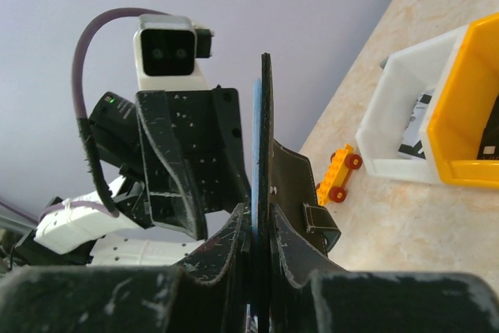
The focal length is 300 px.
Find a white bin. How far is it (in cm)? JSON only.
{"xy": [417, 69], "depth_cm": 43.1}
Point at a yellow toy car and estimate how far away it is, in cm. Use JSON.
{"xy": [346, 161], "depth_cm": 52.2}
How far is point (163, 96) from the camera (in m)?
0.22
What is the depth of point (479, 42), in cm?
32.9
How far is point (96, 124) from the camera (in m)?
0.28
